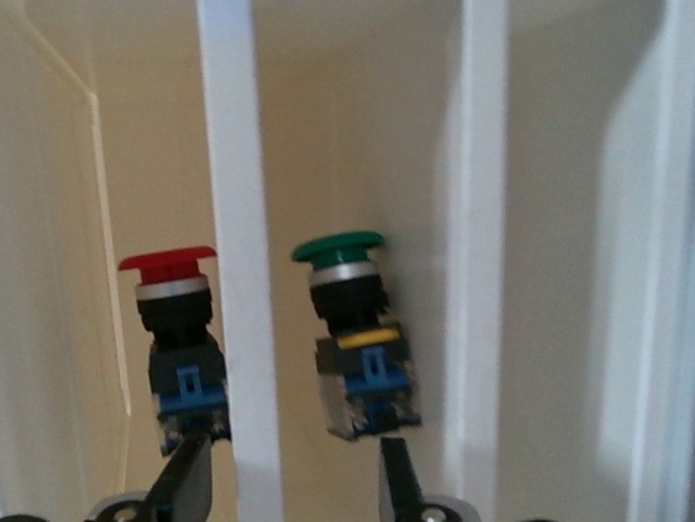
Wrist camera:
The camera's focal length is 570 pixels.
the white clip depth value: Can't see any white clip
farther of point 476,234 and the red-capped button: The red-capped button
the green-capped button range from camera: 21.2 cm
